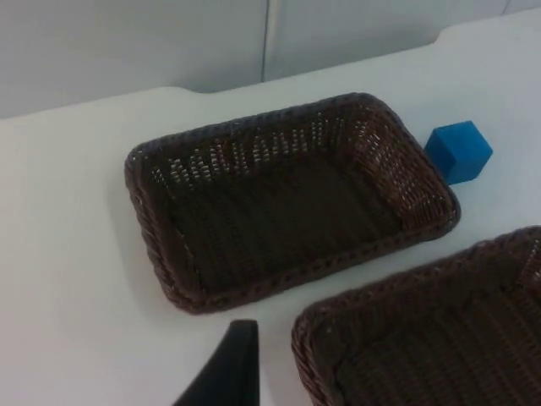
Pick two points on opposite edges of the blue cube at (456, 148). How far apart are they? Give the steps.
Physical size ≈ 7.2 cm
Opposite edges: (441, 126), (476, 176)
Apparent size = √((476 - 441)² + (176 - 126)²) = 61 px
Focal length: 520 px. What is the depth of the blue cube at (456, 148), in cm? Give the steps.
Distance = focal length · physical size / apparent size = 520 · 7.2 / 61 = 61.4 cm
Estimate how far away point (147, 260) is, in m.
0.517
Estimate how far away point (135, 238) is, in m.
0.529
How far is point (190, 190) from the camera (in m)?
0.548
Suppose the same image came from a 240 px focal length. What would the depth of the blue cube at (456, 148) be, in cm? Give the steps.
Distance = focal length · physical size / apparent size = 240 · 7.2 / 61 = 28.3 cm
